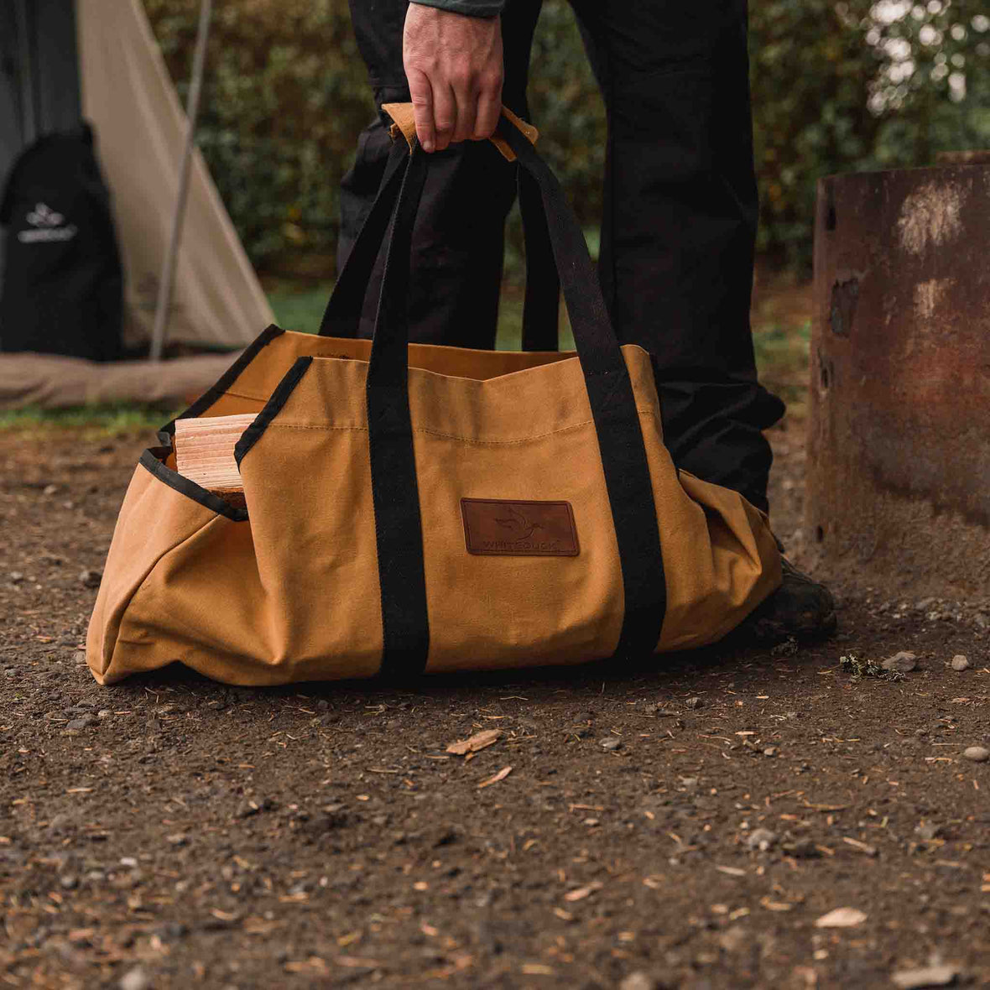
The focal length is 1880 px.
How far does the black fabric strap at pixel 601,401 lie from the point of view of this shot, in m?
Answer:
1.63 meters.
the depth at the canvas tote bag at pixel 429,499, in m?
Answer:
1.57 meters.
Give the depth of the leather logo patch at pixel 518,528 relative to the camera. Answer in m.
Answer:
1.58 meters.
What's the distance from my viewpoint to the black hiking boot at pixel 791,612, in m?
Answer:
1.72 meters.
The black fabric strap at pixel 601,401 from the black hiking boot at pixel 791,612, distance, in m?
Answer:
0.27 meters.
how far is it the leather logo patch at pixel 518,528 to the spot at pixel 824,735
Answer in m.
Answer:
0.30 meters.
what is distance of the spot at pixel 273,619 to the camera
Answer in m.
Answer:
1.53 meters.
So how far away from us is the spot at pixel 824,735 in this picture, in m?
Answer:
1.52 meters.
